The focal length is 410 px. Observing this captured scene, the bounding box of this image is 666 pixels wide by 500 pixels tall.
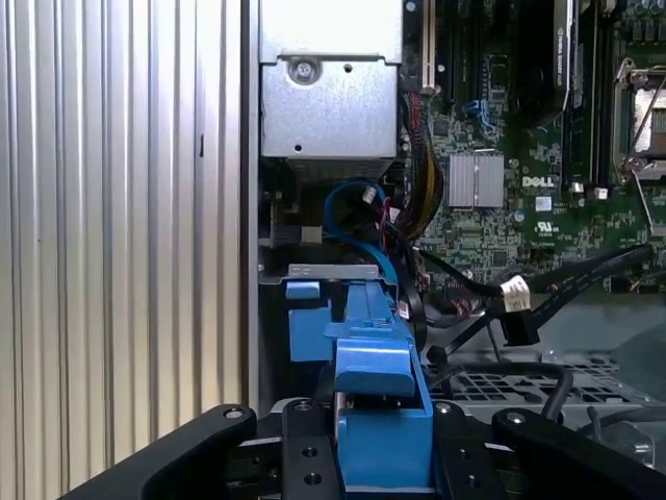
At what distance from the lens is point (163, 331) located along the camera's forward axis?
14.10 inches

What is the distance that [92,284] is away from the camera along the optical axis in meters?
0.354

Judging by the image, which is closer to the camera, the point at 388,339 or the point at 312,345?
the point at 388,339

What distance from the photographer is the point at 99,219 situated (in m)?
0.352

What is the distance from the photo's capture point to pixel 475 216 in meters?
0.337

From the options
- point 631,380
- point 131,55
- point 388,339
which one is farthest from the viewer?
point 131,55

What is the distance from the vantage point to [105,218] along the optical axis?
1.157 ft

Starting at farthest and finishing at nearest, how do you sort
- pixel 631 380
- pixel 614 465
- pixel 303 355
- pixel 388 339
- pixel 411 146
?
pixel 631 380 > pixel 411 146 > pixel 303 355 > pixel 388 339 > pixel 614 465

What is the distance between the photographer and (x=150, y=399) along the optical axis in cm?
36.1

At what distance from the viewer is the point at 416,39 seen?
323mm

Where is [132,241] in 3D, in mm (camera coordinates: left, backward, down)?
(174, -354, -11)

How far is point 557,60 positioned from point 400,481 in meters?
0.271

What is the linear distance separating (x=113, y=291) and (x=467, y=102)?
0.337 meters

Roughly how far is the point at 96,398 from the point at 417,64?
0.392m

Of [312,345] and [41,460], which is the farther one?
[41,460]

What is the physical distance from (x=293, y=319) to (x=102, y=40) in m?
0.313

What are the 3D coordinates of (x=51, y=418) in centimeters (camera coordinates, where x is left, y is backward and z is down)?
(24.8, -35.7, 14.4)

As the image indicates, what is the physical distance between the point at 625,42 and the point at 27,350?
566mm

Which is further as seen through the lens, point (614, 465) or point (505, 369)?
point (505, 369)

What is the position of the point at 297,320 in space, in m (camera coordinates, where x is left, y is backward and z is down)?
(0.018, -0.202, 0.032)

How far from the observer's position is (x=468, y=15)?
326 millimetres

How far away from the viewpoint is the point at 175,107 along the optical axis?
35.2 cm

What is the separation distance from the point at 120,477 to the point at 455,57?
346 millimetres
